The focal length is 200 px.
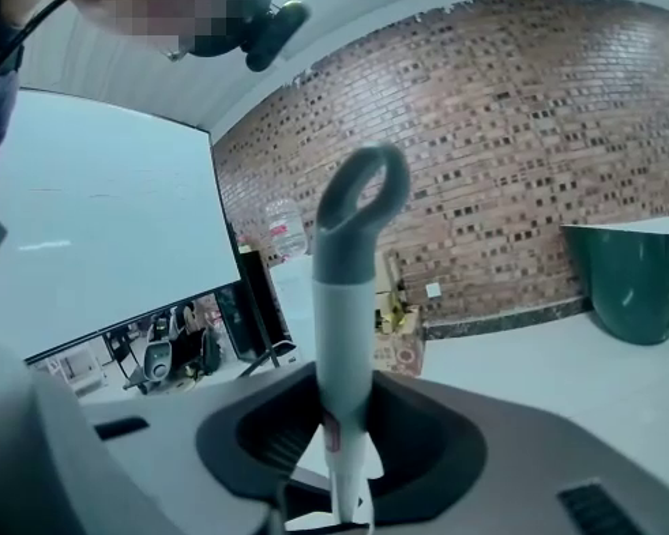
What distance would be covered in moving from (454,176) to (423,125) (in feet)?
1.330

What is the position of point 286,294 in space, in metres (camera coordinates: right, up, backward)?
(-0.347, -0.198, -1.469)

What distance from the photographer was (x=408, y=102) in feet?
3.692

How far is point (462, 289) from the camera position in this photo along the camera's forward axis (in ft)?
4.133

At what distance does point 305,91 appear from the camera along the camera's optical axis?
142.3 cm

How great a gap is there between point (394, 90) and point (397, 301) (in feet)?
4.862

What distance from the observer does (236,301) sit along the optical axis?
5.753 ft

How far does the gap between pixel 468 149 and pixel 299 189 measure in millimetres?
1313

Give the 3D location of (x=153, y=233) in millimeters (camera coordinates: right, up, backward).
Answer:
(-716, 127, -658)

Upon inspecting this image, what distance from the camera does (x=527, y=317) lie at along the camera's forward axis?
1.059m

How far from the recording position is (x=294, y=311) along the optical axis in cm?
146.4

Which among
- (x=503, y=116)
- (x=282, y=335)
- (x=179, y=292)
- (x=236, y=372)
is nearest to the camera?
(x=179, y=292)

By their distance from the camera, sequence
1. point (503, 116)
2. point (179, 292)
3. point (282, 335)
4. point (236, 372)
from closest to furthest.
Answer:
point (179, 292) < point (503, 116) < point (236, 372) < point (282, 335)

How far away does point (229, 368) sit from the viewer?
5.874 feet

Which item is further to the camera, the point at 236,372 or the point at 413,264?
the point at 236,372

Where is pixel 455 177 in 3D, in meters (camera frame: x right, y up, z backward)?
(0.776, 0.576, -1.125)

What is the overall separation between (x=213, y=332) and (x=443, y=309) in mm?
2111

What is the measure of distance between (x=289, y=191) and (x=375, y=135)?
33.54 inches

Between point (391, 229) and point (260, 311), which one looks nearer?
point (391, 229)

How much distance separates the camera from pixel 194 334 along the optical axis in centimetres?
205.0

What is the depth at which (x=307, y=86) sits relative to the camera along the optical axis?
1.405m

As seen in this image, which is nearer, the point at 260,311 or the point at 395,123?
the point at 395,123

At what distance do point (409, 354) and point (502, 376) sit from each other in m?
0.526
